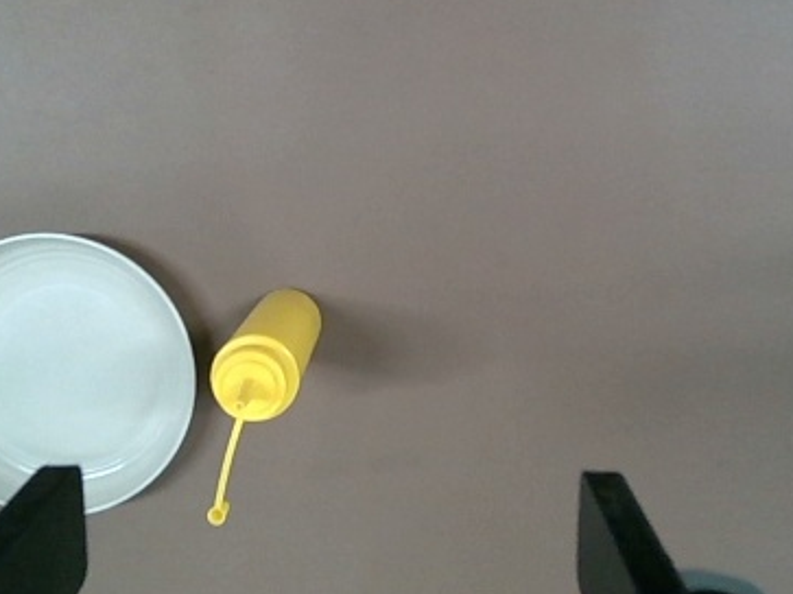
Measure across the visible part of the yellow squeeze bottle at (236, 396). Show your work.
True size ≈ 3.8 cm
Edge pixels: (209, 381), (272, 417)
Size in the image = √((272 - 209)² + (417 - 381)²) = 73 px
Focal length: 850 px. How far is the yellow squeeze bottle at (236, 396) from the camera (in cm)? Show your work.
Distance from the camera = focal length × true size / size in the image = 850 × 3.8 / 73 = 44.2 cm
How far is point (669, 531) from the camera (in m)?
0.599
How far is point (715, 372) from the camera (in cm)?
58.9
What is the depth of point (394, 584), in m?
0.608
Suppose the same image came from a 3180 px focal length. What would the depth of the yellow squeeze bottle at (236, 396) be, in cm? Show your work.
Distance from the camera = focal length × true size / size in the image = 3180 × 3.8 / 73 = 165.5 cm
